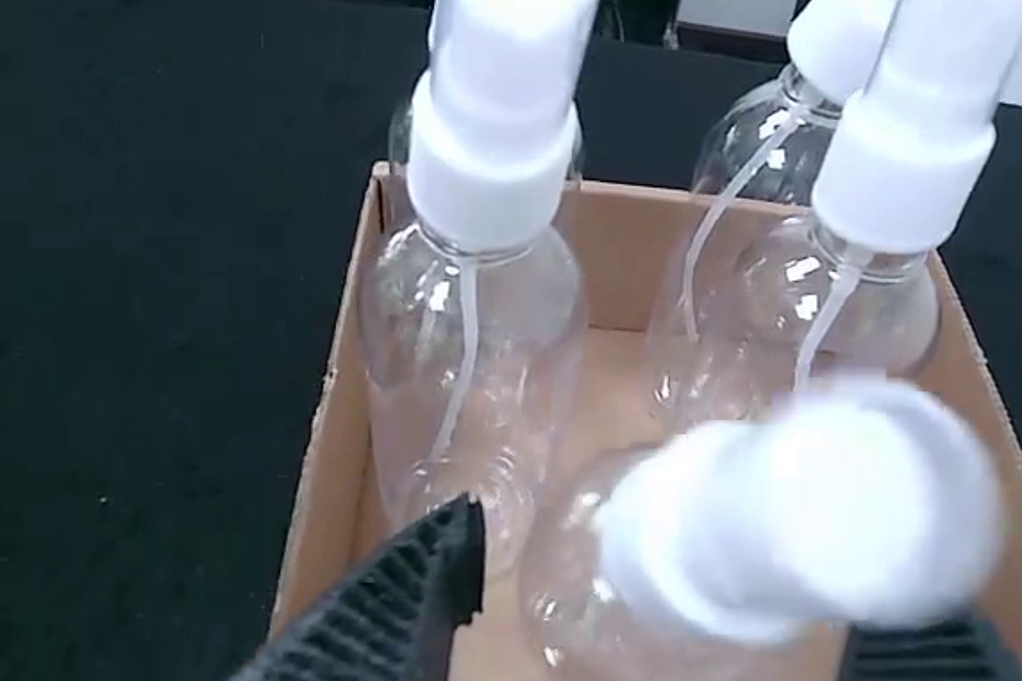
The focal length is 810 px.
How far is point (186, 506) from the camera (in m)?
0.21
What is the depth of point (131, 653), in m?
0.19
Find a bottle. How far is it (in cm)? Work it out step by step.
Location: (470, 302)
Endpoints: (367, 276), (582, 284)
Size in the image = √((582 - 367)² + (284 - 276)²) = 215 px
Real size ≈ 3.7 cm
Distance = focal length · real size / size in the image = 810 · 3.7 / 215 = 13.9 cm
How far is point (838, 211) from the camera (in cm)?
13.2
